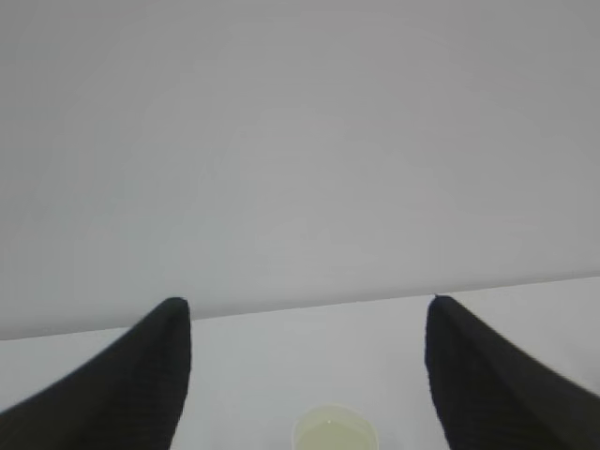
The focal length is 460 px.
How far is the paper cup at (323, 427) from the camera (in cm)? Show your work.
True span ≈ 6.0 cm
Edges: (295, 427), (372, 427)
Apparent span = 372 - 295 = 77 px
Depth = focal length · true span / apparent span = 460 · 6.0 / 77 = 35.8 cm
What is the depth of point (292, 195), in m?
0.574
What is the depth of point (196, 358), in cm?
54.0
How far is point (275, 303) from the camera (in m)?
0.649
